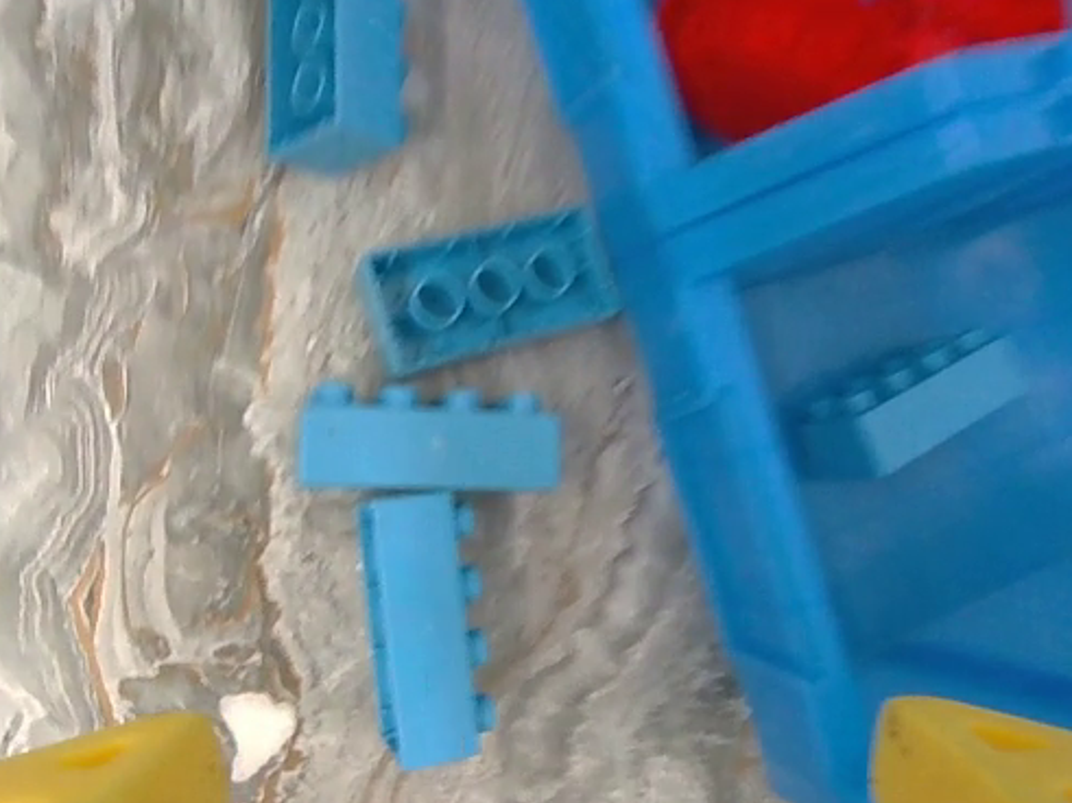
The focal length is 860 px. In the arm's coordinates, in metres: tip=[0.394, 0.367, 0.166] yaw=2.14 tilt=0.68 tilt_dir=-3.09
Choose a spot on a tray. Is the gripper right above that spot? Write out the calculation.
Tray: at (710, 400)
Spot straight below the gripper: (363, 636)
Error right in the image ≈ 0.078 m
Error up in the image ≈ 0.055 m
Image right, in the arm's axes = (cos(yaw), sin(yaw)) = (cos(2.14), sin(2.14)) = (-0.539, 0.842)
Image up, in the arm's axes = (-sin(yaw), cos(yaw)) = (-0.842, -0.539)
Move = error right × image right + error up × image up = 0.078 × (-0.539, 0.842) + 0.055 × (-0.842, -0.539) = (-0.088, 0.036) m
Goal = tip + move = (0.394, 0.367) + (-0.088, 0.036) = (0.306, 0.403) m
Length of the move = √((-0.088)² + 0.036²) = 0.095 m
Lined up (within 0.02 m)? 0.095 ≥ 0.02, so no
